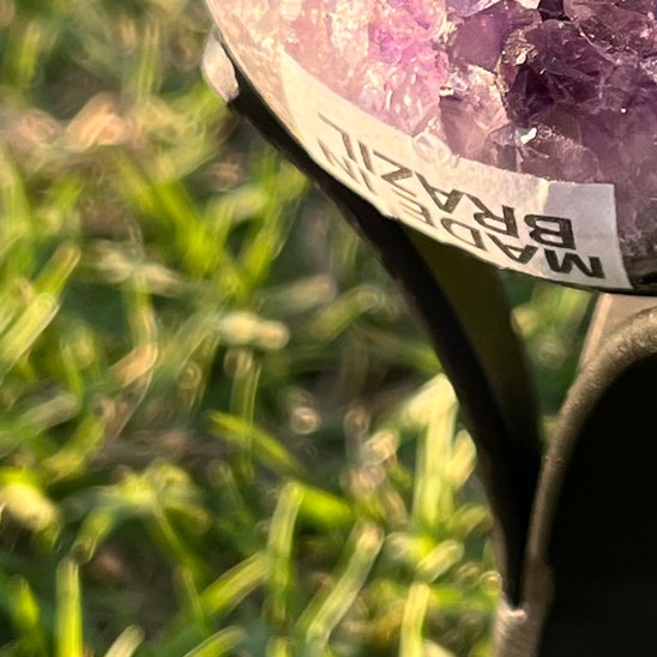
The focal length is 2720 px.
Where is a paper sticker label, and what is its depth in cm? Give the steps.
Pixel: (460, 192)
Edges: (285, 100), (627, 279)
Apparent size = √((627 − 285)² + (279 − 100)²) = 386 px
True size ≈ 2.9 cm
Depth = focal length × true size ÷ apparent size = 2720 × 2.9 ÷ 386 = 20.4 cm
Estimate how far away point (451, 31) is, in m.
0.200
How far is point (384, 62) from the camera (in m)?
0.203
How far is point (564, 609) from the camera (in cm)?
25.1
